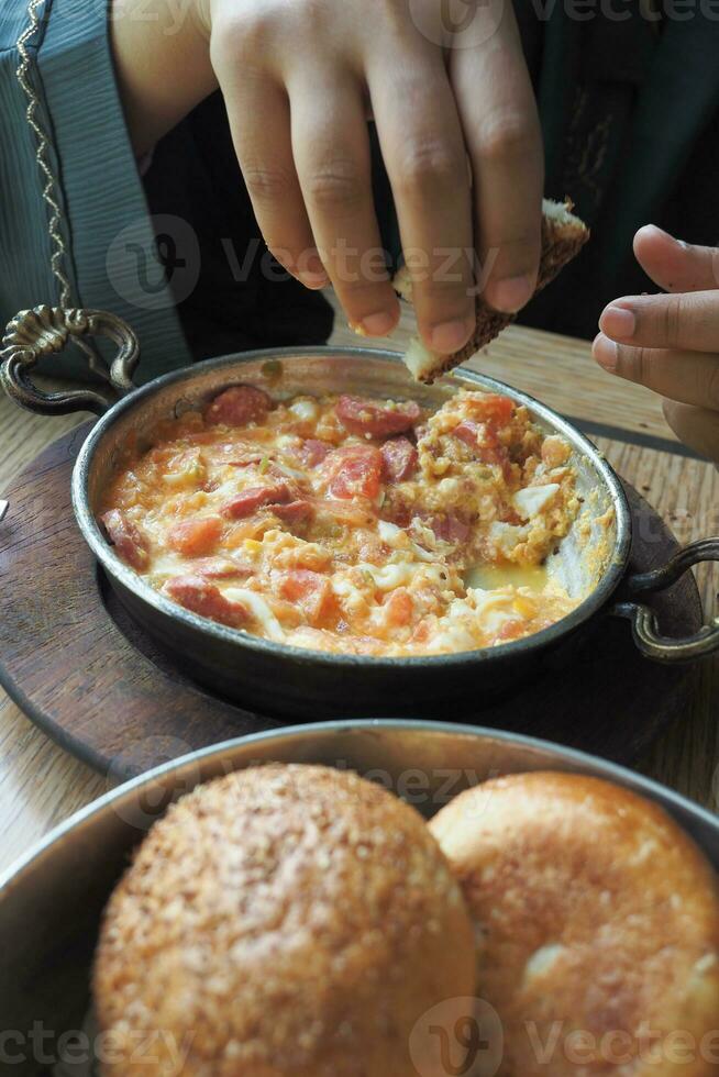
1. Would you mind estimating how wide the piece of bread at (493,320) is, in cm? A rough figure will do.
Roughly 3 cm
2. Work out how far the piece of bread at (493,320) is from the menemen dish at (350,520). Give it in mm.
Roughly 77 mm
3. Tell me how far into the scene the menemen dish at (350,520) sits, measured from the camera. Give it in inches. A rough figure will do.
Roughly 16 in
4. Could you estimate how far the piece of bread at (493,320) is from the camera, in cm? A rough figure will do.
Roughly 39 cm
